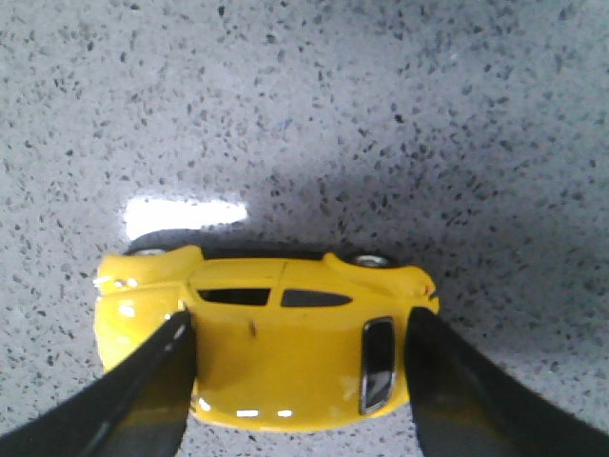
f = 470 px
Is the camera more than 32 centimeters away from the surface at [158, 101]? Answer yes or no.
no
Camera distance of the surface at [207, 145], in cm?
Around 14.6 centimeters.
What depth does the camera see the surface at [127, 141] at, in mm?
It's 148 millimeters away.
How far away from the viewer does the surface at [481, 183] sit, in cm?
I'd say 14.2 centimeters.
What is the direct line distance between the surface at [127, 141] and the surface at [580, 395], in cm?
~16.6 centimeters
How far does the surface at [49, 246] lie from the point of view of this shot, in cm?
Its depth is about 15.6 centimeters.
